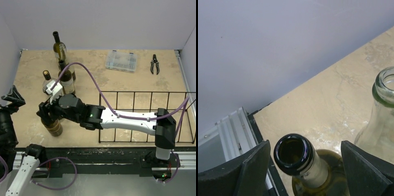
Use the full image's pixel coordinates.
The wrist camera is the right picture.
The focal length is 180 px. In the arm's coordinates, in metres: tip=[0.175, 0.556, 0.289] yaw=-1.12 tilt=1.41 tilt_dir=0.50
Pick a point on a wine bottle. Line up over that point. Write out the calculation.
Wine bottle: pixel (312, 173)
Going straight down, the gripper lands at: (305, 143)
Error right in the picture ≈ 0.004 m
Error up in the picture ≈ -0.023 m
Picture right, in the arm's axes = (cos(yaw), sin(yaw)) = (cos(-1.12), sin(-1.12)) = (0.436, -0.900)
Picture up, in the arm's axes = (-sin(yaw), cos(yaw)) = (0.900, 0.436)
Move = error right × picture right + error up × picture up = 0.004 × (0.436, -0.900) + (-0.023) × (0.900, 0.436) = (-0.019, -0.014) m
Goal = tip + move = (0.175, 0.556) + (-0.019, -0.014) = (0.156, 0.542) m
Distance to move = √((-0.019)² + (-0.014)²) = 0.024 m
Lined up before moving (within 0.02 m)? 0.024 ≥ 0.02, so no
